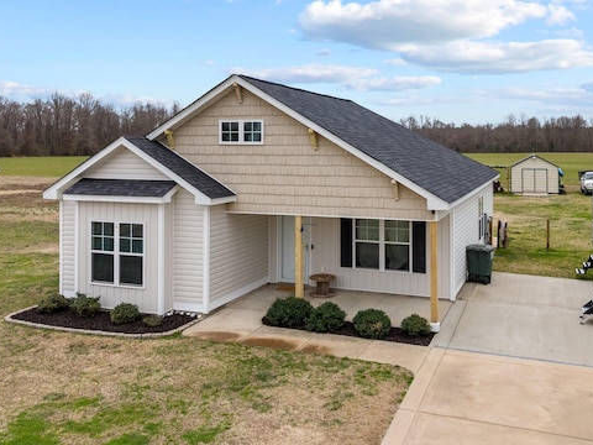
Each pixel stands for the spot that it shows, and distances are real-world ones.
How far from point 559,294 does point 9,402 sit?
11.5 meters

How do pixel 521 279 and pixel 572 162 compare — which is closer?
pixel 521 279

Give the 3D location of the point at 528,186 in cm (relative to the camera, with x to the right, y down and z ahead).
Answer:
(1852, -292, 4279)

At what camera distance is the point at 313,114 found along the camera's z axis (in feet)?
39.4

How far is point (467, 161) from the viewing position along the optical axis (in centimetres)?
1993

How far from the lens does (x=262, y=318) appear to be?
37.1 ft

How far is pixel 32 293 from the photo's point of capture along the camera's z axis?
13700 mm

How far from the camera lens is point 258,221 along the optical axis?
45.1ft

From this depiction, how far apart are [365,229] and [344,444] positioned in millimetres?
7481

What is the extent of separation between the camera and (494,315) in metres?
11.3

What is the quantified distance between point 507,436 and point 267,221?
8831 mm

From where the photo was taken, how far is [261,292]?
44.4 feet

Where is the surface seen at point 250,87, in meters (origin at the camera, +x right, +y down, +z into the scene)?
(-0.98, -2.87, 11.60)

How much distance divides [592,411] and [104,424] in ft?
20.6

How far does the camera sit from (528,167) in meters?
42.6

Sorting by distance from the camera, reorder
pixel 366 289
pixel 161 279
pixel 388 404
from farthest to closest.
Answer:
pixel 366 289 → pixel 161 279 → pixel 388 404

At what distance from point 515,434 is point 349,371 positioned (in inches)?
109

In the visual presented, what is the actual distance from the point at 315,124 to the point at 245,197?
91.2 inches

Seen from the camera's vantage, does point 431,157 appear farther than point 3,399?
Yes

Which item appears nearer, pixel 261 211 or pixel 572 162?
pixel 261 211

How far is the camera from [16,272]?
1634 cm

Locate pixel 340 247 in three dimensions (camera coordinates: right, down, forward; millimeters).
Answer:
(1103, 634, 13628)

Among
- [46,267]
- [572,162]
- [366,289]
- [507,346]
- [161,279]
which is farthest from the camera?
[572,162]
